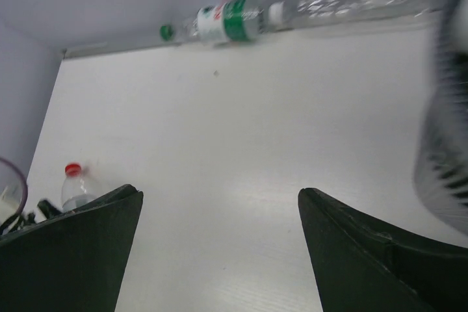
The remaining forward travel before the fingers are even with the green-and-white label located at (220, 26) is 15.0 in.
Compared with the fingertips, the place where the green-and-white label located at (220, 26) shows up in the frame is higher.
